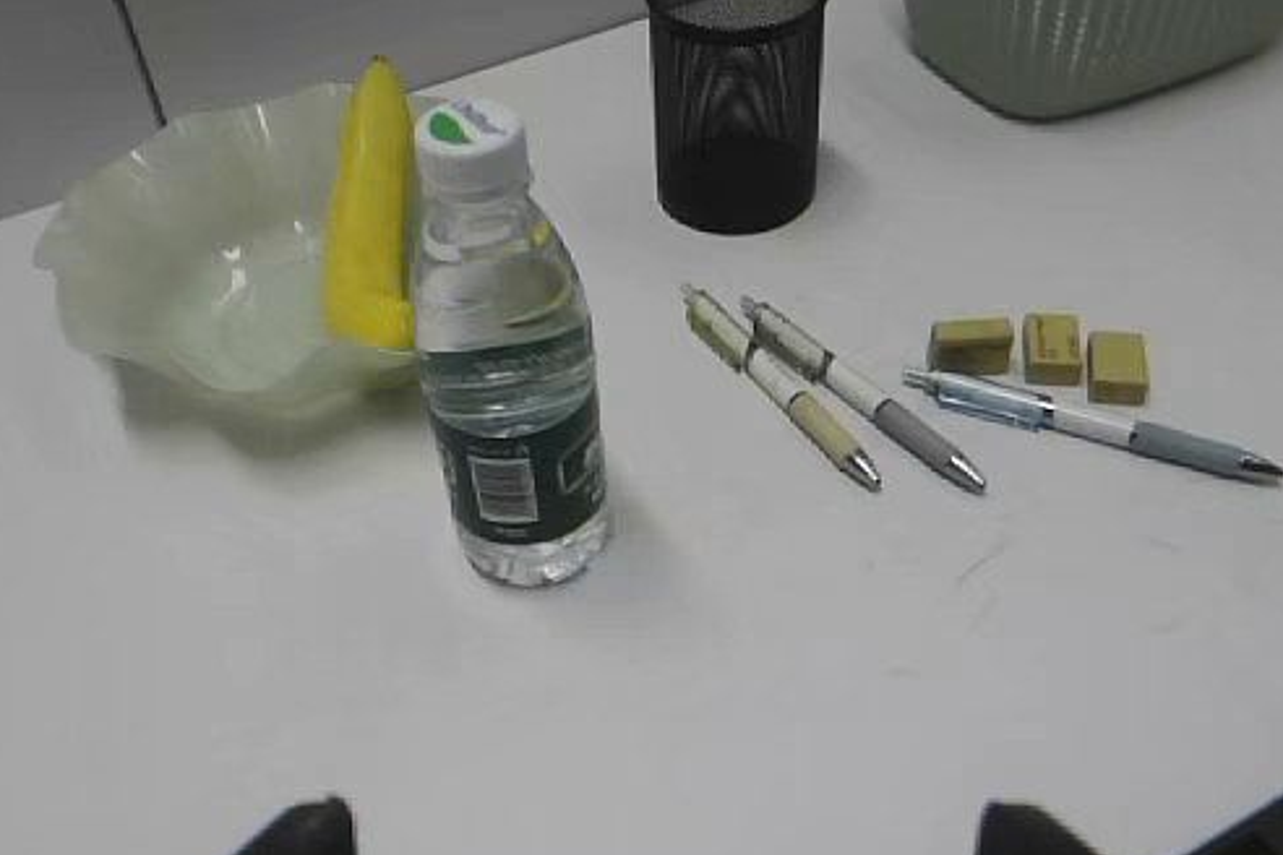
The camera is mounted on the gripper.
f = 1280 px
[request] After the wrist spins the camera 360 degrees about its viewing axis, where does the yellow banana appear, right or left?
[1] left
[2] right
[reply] 1
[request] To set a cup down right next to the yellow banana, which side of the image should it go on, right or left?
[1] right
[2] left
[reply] 2
